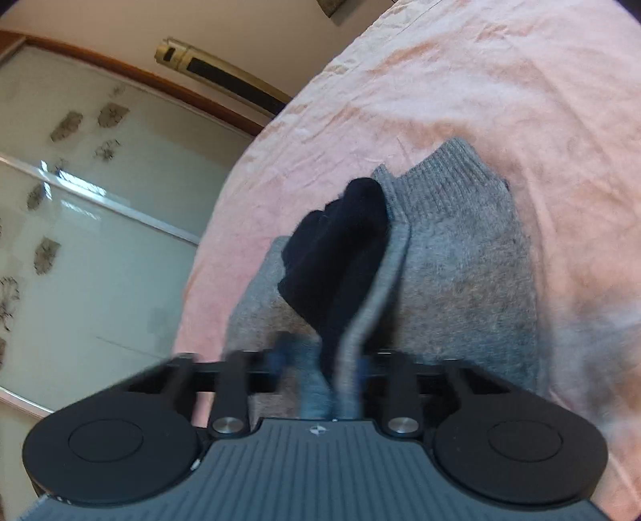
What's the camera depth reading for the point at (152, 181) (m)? 1.048 m
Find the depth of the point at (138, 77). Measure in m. 1.103 m
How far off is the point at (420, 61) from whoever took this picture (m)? 0.233 m
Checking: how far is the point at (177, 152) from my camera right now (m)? 1.178 m
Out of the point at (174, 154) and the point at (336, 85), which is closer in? The point at (336, 85)
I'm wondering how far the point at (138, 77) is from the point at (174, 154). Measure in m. 0.556 m
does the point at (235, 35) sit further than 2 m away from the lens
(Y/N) N
